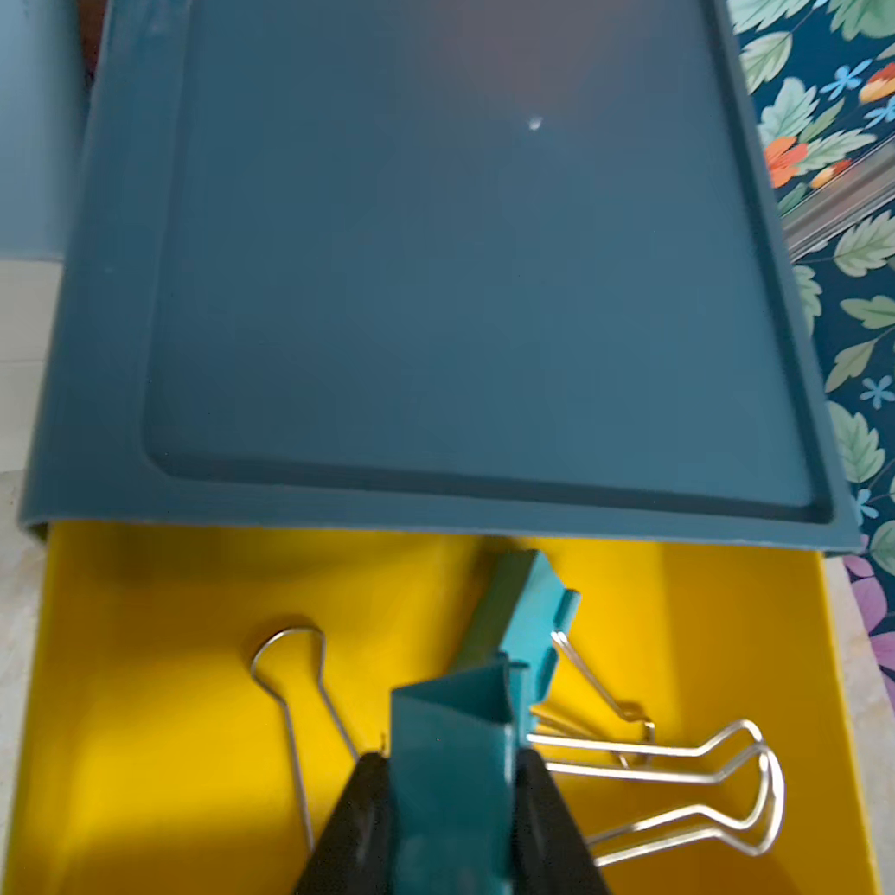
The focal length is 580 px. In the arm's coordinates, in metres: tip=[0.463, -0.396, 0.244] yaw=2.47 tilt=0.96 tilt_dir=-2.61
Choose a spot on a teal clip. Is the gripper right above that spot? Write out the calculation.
Teal clip: at (458, 879)
Going straight down, the gripper lands at: (344, 753)
Error right in the picture ≈ -0.008 m, ignoring height (the point only appears right of the landing spot because of the viewpoint)
Error up in the picture ≈ -0.010 m
Picture right, in the arm's axes = (cos(yaw), sin(yaw)) = (cos(2.47), sin(2.47)) = (-0.783, 0.622)
Picture up, in the arm's axes = (-sin(yaw), cos(yaw)) = (-0.622, -0.783)
Move = error right * picture right + error up * picture up = -0.008 * (-0.783, 0.622) + (-0.010) * (-0.622, -0.783) = (0.012, 0.003) m
New position = tip + move = (0.463, -0.396) + (0.012, 0.003) = (0.475, -0.393) m
Length of the move = sqrt(0.012^2 + 0.003^2) = 0.012 m
Lined up (within 0.02 m)? 0.012 < 0.02, so yes
